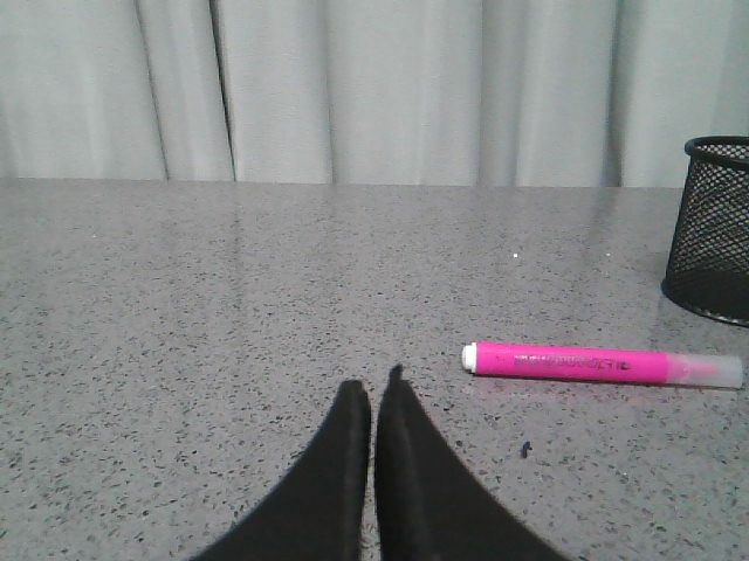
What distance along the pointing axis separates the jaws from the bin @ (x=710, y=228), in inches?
~8.8 in

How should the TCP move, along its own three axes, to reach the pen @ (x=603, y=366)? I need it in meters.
Right: 0.112 m, down: 0.076 m, forward: 0.145 m

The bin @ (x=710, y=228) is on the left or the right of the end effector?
Right

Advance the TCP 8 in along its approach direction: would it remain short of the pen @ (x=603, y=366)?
No

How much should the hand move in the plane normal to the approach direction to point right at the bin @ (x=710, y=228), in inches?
Right: 7.8 in, down: 1.2 in

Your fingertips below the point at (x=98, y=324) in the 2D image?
Yes

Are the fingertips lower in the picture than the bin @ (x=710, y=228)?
Yes

